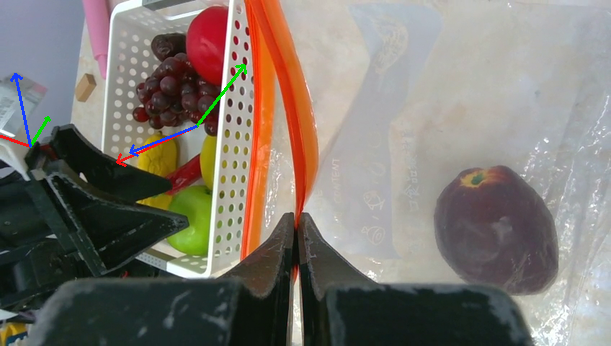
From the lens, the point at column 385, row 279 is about 29 centimeters away.
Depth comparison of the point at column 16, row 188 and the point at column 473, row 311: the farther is the point at column 16, row 188.
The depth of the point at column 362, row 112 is 31 centimeters.
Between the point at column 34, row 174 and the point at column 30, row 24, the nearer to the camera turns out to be the point at column 34, row 174.
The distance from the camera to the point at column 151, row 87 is 37 centimeters.
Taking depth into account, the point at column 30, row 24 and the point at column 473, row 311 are 79 centimeters apart.
